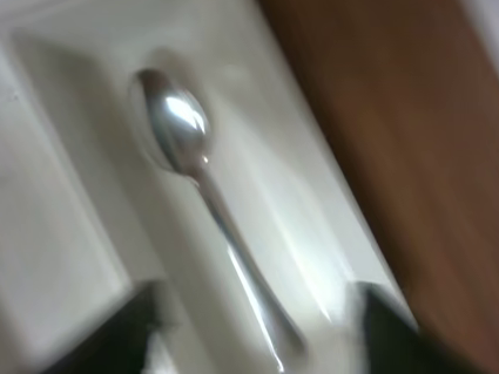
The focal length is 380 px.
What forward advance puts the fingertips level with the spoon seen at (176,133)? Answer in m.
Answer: 0.120
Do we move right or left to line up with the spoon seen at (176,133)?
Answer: left
